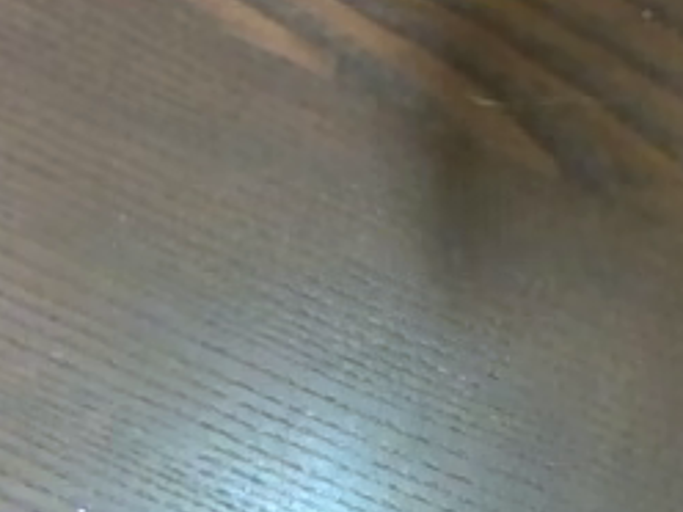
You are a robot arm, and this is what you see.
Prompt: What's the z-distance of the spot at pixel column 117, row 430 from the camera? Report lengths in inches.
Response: That's 9.3 inches.

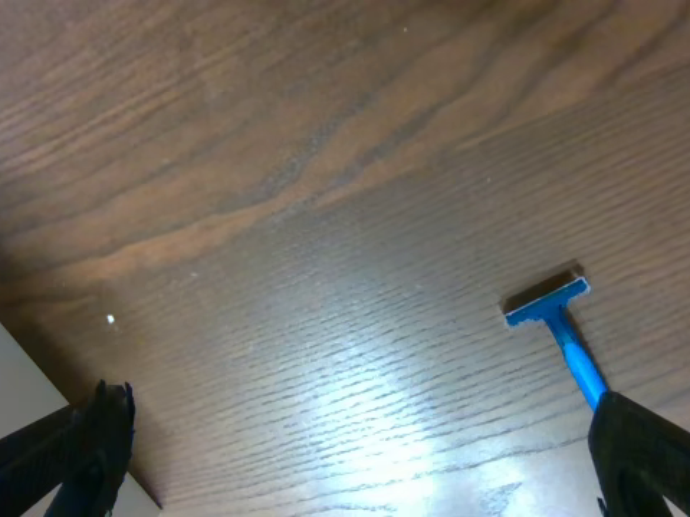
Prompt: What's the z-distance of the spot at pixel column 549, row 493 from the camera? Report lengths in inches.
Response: That's 9.9 inches.

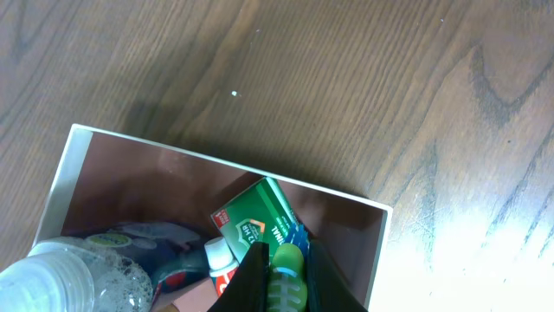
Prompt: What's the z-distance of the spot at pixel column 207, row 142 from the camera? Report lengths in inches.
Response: That's 9.9 inches.

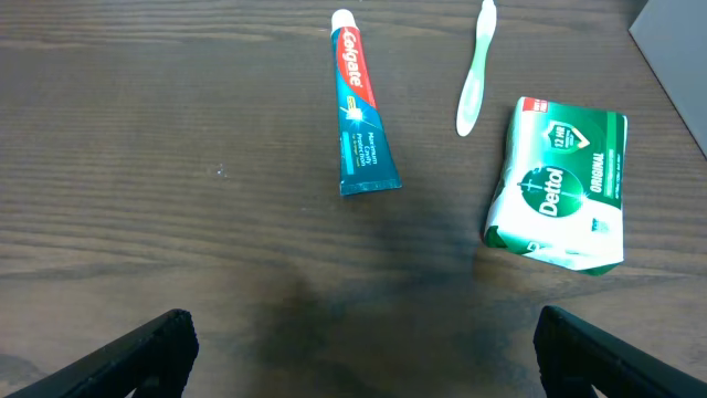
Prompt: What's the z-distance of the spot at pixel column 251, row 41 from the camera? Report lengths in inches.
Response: That's 10.9 inches.

